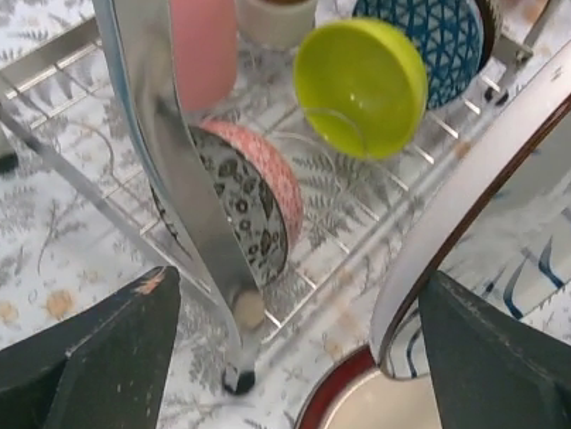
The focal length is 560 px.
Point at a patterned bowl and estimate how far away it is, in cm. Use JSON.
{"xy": [242, 181], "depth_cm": 33.0}
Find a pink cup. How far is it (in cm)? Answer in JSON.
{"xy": [204, 24], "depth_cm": 38.5}
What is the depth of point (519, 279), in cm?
25.3
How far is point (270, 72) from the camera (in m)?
0.536
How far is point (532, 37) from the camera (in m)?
0.489
